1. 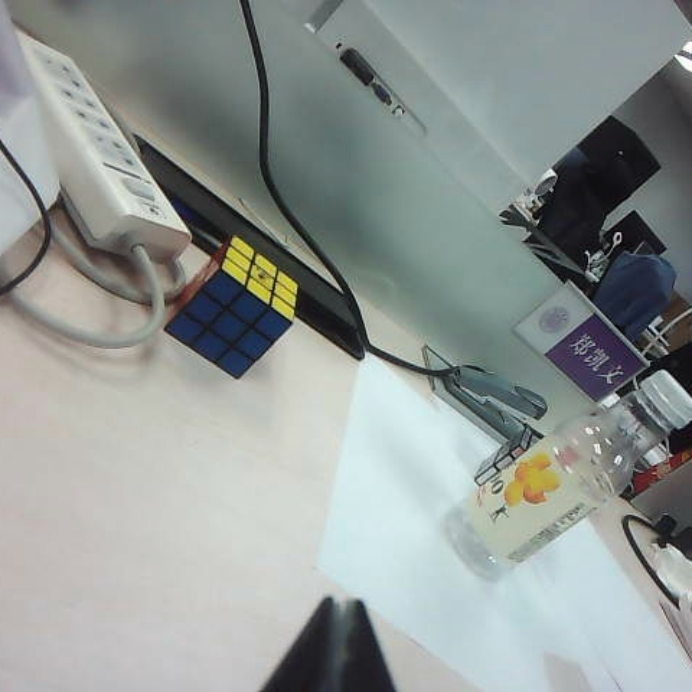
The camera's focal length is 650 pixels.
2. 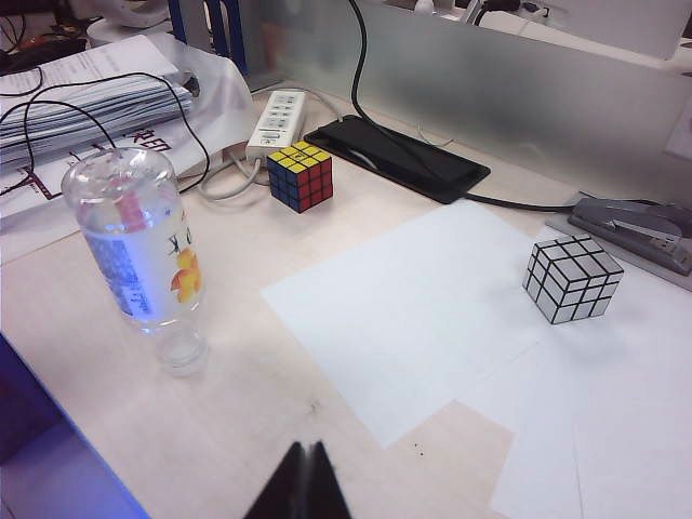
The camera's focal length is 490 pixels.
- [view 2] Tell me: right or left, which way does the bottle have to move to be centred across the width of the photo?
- right
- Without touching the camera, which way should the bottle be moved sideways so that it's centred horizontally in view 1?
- left
